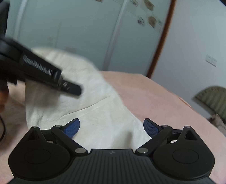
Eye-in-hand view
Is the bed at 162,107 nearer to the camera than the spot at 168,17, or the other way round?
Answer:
the bed at 162,107
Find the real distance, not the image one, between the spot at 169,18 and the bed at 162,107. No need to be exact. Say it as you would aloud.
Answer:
one hundred fifty-three centimetres
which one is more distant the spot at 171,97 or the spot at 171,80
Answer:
the spot at 171,80
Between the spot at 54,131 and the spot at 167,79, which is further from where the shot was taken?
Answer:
the spot at 167,79
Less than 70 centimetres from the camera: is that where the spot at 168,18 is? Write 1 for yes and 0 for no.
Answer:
0
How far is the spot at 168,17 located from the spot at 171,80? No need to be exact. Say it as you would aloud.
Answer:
ninety-eight centimetres
